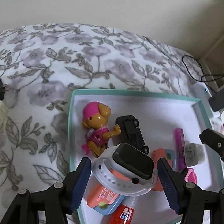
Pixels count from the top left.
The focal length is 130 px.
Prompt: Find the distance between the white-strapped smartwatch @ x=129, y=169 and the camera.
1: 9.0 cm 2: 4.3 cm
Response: 1: 9.0 cm

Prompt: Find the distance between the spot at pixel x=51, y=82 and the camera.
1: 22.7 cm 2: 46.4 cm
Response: 1: 22.7 cm

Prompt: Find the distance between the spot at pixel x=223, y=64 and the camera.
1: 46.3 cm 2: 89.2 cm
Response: 1: 46.3 cm

